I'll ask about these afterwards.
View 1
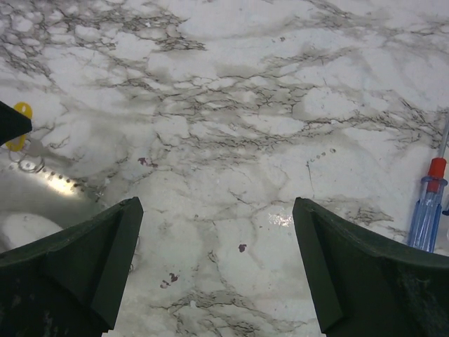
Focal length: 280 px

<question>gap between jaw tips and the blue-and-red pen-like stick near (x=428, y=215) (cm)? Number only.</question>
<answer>26.2</answer>
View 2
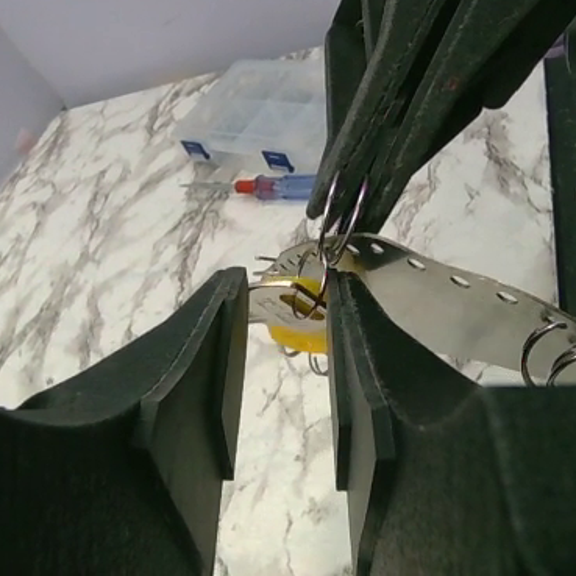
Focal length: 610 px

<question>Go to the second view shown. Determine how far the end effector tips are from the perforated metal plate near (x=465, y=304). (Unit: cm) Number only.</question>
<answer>4.6</answer>
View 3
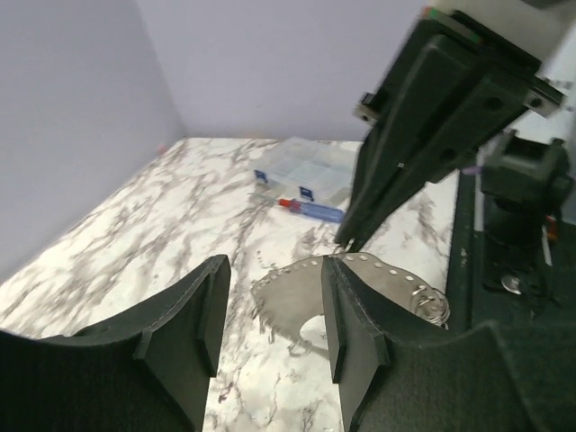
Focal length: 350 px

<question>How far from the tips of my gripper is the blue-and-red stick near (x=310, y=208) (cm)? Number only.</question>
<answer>45.0</answer>
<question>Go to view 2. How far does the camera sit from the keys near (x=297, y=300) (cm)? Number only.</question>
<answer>15.0</answer>
